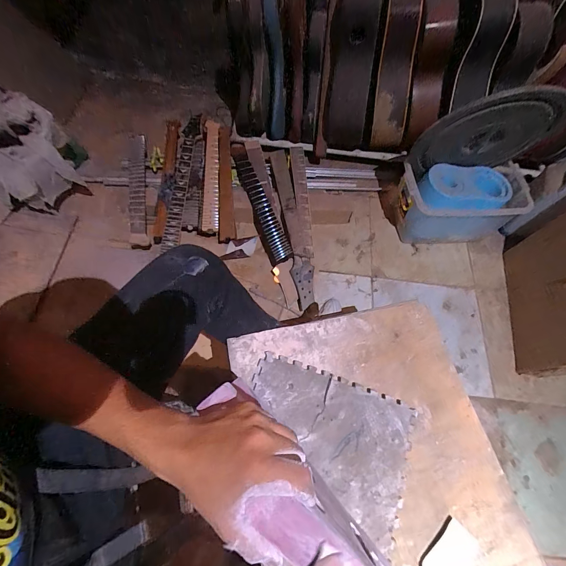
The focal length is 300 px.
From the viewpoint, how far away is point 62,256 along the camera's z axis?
1087mm

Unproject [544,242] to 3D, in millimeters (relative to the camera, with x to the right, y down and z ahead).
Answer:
(899, -138, 1035)

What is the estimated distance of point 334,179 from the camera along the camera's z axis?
50.42 inches

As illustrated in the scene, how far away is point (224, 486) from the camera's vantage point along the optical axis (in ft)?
0.821

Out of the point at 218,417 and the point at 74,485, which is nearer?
the point at 218,417

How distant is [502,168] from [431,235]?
0.358m

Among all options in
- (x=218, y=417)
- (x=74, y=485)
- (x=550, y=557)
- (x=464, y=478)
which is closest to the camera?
(x=218, y=417)

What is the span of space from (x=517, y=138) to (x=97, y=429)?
4.246 feet

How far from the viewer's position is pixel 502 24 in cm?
92.6

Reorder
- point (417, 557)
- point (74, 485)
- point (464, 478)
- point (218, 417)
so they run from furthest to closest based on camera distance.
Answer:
point (464, 478) > point (417, 557) > point (74, 485) > point (218, 417)

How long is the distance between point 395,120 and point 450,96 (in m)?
0.203

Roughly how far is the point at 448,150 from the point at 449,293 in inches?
19.49

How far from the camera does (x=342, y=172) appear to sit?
1.305m

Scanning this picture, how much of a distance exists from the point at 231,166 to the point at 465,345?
1098mm

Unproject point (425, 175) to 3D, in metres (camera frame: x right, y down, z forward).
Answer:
(0.512, -0.387, 1.086)

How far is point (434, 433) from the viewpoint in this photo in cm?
56.5

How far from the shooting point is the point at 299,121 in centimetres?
125.5

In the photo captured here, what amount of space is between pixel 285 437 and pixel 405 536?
39.7 cm

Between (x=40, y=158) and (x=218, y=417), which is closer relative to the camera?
(x=218, y=417)

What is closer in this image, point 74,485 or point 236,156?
point 74,485

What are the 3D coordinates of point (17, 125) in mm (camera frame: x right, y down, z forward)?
(-838, -495, 968)

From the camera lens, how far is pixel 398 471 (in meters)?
0.525

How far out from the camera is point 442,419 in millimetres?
576
